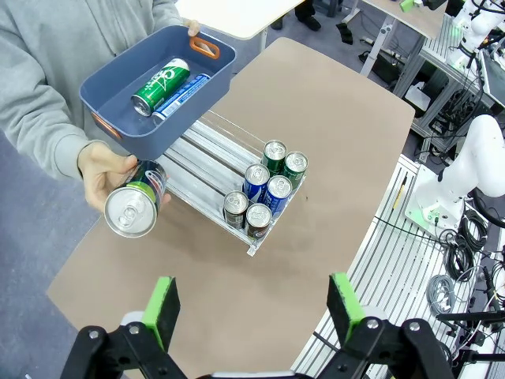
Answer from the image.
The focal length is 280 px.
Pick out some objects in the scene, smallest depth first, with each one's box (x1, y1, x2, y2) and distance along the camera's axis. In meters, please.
blue soda can: [152, 73, 211, 126]; 0.490 m
green soda can: [132, 58, 190, 117]; 0.495 m
blue soda can: [264, 175, 292, 216]; 0.581 m
blue soda can: [244, 163, 270, 203]; 0.589 m
green soda can: [282, 152, 308, 189]; 0.607 m
green soda can: [261, 140, 286, 177]; 0.615 m
metal can rack: [157, 111, 305, 257]; 0.749 m

